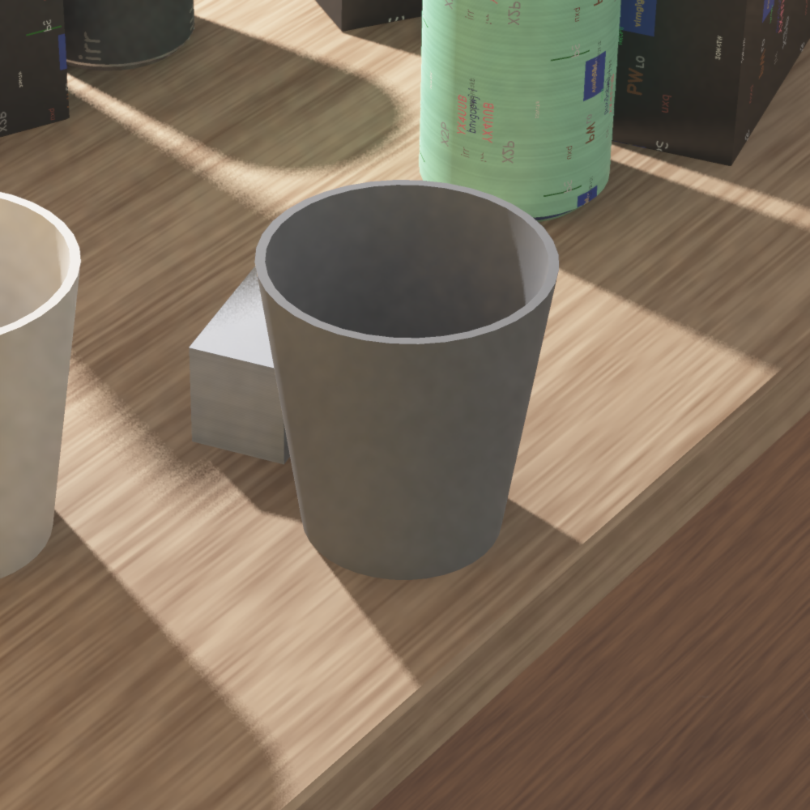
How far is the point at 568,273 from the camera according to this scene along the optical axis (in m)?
1.042

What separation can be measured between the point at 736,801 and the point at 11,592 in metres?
1.220

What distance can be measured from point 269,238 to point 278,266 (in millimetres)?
11

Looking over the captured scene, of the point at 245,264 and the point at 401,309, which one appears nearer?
the point at 401,309

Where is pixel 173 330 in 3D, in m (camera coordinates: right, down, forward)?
(-0.079, -0.026, 1.009)

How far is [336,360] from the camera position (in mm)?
845

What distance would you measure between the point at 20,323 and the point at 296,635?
126 millimetres

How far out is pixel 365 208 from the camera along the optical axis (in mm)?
905

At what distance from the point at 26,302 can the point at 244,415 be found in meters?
0.083

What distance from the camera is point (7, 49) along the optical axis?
1093 millimetres

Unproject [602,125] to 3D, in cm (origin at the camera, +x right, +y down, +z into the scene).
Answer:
(7.1, -10.0, 105.7)

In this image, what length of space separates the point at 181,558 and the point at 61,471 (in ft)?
0.196

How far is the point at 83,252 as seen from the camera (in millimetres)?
1048

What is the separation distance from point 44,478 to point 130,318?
13.7 centimetres

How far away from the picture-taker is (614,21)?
3.405 ft

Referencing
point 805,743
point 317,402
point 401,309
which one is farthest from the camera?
point 805,743

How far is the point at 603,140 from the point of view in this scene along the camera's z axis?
3.486ft

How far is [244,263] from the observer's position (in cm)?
104.4

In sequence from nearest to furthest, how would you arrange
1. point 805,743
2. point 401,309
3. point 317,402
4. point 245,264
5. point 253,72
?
point 317,402, point 401,309, point 245,264, point 253,72, point 805,743

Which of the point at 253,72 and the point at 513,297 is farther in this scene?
the point at 253,72

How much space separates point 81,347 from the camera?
3.279 ft

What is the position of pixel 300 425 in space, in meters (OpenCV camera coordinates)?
(-0.031, 0.006, 0.877)

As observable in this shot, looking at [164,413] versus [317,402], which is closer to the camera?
[317,402]
